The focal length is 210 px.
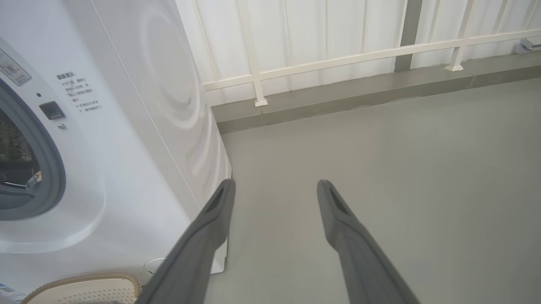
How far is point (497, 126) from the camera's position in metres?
0.73

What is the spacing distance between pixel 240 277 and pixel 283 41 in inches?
34.97

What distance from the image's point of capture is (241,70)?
939 mm

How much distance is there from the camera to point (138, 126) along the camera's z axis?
10.21 inches

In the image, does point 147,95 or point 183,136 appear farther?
point 183,136

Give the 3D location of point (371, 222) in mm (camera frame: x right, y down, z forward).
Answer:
(262, 187, 541)

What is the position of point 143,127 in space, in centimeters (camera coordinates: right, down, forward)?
(-16.8, -3.1, 27.0)

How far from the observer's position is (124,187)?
0.971 feet

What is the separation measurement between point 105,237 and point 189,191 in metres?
0.17

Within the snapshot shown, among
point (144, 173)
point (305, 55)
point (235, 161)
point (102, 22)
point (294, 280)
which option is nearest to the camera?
point (102, 22)

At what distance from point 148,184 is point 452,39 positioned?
55.18 inches

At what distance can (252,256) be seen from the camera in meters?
0.52

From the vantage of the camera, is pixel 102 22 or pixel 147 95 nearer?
pixel 102 22

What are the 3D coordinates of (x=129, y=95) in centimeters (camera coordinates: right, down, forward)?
(-17.5, -6.9, 25.1)

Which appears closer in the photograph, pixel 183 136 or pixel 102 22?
pixel 102 22

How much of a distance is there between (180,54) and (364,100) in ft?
2.74

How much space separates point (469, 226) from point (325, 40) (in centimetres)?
84.0

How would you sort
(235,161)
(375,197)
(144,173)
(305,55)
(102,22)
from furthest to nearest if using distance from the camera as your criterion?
(305,55)
(235,161)
(375,197)
(144,173)
(102,22)

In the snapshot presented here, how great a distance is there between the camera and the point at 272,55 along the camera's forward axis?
0.93 m

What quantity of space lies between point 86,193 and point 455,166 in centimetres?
91.0

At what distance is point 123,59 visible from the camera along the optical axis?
246mm

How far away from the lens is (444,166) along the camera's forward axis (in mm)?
627

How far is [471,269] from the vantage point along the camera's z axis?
0.41 metres
